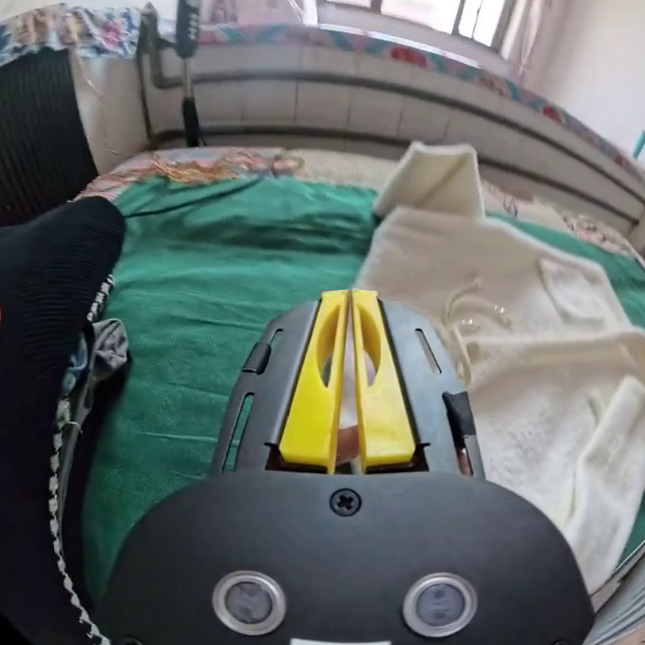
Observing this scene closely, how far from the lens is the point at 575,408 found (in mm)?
266

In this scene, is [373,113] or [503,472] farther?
[373,113]

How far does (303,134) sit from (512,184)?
3.879 feet

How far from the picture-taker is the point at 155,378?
292 mm

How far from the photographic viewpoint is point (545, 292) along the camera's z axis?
39.1 cm

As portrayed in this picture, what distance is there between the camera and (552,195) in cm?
114.3

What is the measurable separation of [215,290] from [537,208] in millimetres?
937

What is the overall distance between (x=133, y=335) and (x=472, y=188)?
57.4 cm

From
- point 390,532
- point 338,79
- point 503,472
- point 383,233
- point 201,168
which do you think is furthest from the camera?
point 338,79

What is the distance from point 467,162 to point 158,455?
0.59 meters

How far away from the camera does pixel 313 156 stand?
64.3cm

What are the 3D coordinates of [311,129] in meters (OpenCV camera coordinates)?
(-0.072, -0.854, 0.999)

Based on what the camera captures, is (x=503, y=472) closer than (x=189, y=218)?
Yes

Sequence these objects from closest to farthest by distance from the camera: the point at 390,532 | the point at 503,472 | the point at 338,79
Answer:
the point at 390,532
the point at 503,472
the point at 338,79

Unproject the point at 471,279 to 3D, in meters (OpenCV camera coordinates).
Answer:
(0.239, -0.066, 0.381)

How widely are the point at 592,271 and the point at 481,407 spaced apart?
522mm

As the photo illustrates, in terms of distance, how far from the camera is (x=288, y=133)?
3.330ft

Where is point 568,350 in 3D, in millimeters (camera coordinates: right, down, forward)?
(386, 56, 307)

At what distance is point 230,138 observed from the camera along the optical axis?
40.25 inches

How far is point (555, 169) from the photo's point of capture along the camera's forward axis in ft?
3.27

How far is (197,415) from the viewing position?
27.4 centimetres

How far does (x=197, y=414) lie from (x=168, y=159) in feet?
2.31

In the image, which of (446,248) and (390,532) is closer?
(390,532)
